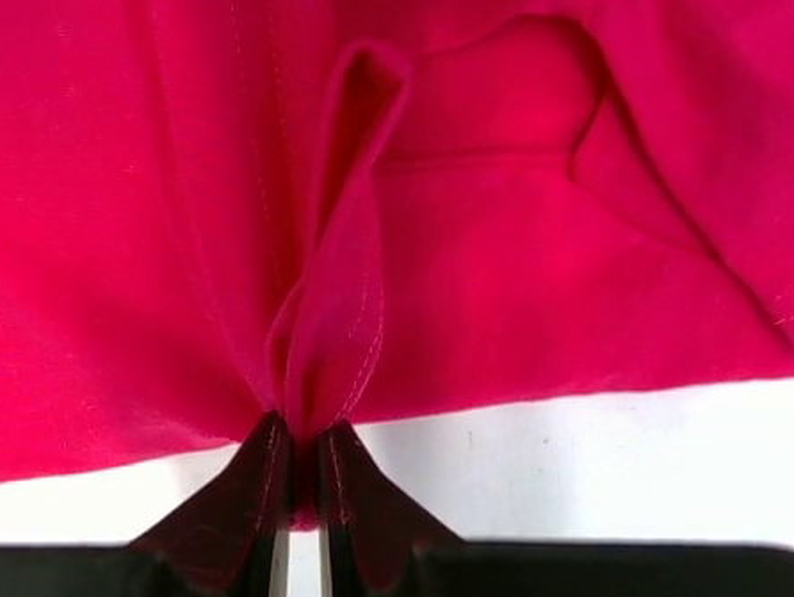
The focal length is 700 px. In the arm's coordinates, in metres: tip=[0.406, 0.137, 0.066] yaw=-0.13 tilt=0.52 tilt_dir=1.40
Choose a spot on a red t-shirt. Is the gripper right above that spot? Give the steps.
Red t-shirt: pixel (134, 173)
Going straight down, the gripper lands at: (308, 332)
Gap right in the image ≈ -0.044 m
Gap up in the image ≈ 0.047 m
Image right, in the arm's axes = (cos(yaw), sin(yaw)) = (cos(-0.13), sin(-0.13)) = (0.992, -0.130)
Image up, in the arm's axes = (-sin(yaw), cos(yaw)) = (0.130, 0.992)
Move = gap right × image right + gap up × image up = -0.044 × (0.992, -0.130) + 0.047 × (0.130, 0.992) = (-0.038, 0.052) m
Goal = tip + move = (0.406, 0.137) + (-0.038, 0.052) = (0.368, 0.189) m
Distance to move = √((-0.038)² + 0.052²) = 0.064 m
Lined up (within 0.02 m)? 0.064 ≥ 0.02, so no
